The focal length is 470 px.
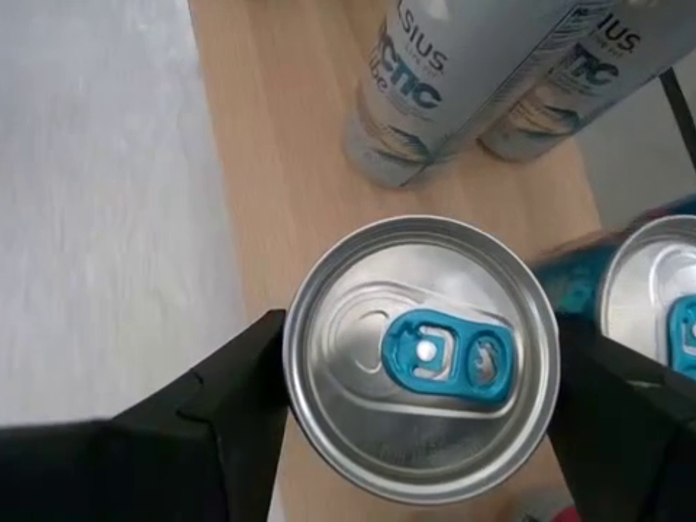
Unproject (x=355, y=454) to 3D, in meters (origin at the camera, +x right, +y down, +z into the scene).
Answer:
(0.001, 0.034, 0.082)

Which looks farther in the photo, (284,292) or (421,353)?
(284,292)

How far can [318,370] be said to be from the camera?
0.281 feet

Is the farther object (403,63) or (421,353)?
(403,63)

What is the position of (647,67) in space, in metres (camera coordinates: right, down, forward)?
(0.110, -0.071, 0.167)

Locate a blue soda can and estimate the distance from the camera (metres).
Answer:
(418, 355), 0.086 metres

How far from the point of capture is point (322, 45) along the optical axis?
24.7cm

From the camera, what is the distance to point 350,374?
8.6 cm

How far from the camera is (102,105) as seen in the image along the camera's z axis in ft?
1.216

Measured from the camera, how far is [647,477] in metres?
0.066

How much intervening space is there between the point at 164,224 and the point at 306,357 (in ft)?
1.013

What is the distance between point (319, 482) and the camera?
206mm

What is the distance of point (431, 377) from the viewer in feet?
0.279

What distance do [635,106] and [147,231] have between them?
5.326 feet

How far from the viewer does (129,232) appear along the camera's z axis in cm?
35.5

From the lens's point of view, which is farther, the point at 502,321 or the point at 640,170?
the point at 640,170

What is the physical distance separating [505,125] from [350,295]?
172 mm

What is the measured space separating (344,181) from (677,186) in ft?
5.283
